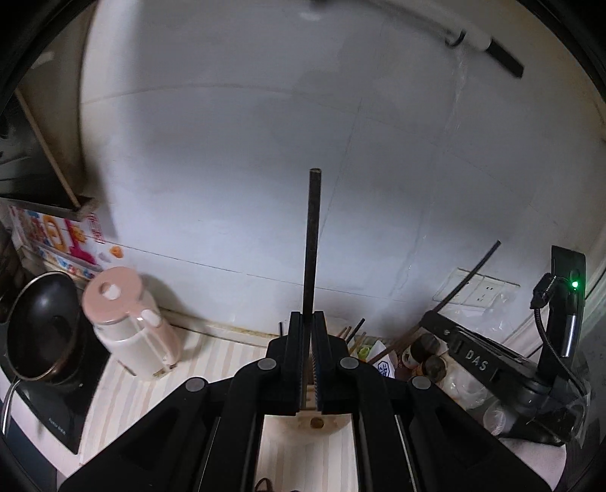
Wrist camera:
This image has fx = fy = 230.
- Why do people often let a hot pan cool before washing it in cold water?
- A sudden change in temperature can warp the pan.
- I need the actual distance from point (274, 432) to the pink-lidded jug at (128, 322), not the on-screen one. Use m.
- 0.282 m
- Which of the round pale holder at (316, 420) and the striped countertop at (215, 363) is at the greater distance from the camera?
- The striped countertop
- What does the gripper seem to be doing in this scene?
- It seems to be handling a long, thin dark stick above a holder on the counter.
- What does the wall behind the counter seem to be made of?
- Smooth, pale tiles
- is point (241, 331) closer than 0.3 m to the camera
Reply YES or NO.
- NO
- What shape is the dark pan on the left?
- The pan is round with a curved, bowl-like inside.
